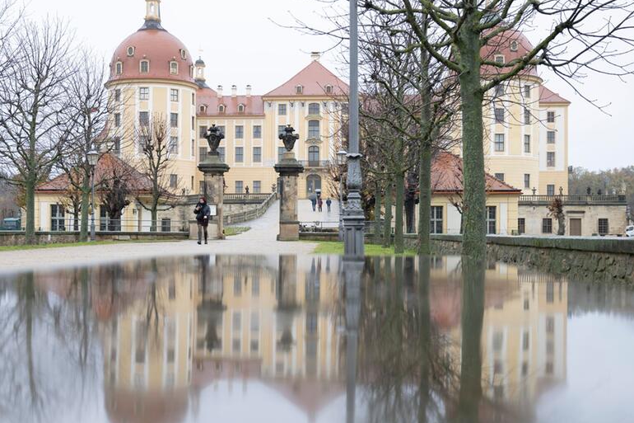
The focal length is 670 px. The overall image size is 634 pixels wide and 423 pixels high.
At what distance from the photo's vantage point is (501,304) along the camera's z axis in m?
5.73

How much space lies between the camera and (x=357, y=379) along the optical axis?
9.71 feet

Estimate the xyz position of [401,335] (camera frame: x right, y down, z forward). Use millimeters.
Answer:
(517, 756, 4092)

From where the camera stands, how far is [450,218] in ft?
200

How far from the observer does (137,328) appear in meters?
4.50

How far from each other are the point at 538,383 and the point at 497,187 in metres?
60.6

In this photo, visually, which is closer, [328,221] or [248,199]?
[328,221]

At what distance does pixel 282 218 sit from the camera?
34.9 metres

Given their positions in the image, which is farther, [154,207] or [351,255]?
[154,207]

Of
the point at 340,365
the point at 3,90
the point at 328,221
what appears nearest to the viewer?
the point at 340,365

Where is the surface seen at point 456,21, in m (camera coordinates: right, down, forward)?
(2.77, -3.76, 13.45)

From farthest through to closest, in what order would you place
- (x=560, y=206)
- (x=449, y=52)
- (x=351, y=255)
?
(x=560, y=206)
(x=449, y=52)
(x=351, y=255)

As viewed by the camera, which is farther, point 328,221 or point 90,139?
point 328,221

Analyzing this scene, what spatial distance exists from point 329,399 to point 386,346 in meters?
1.12

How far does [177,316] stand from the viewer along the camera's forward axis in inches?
203

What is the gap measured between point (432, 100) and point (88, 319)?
18.7 m

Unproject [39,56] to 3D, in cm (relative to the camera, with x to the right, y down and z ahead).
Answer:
(-1388, -773, 3387)

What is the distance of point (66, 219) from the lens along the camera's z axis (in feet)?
219

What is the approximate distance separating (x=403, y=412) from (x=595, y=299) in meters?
4.71

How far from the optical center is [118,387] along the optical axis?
281 cm

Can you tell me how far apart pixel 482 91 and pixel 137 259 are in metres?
7.98

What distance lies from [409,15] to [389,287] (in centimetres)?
734

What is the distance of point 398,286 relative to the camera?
731 centimetres
